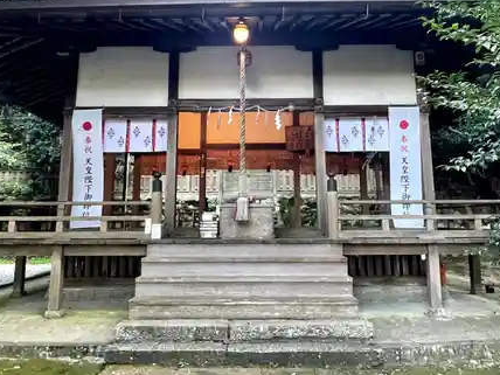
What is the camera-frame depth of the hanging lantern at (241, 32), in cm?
530.9
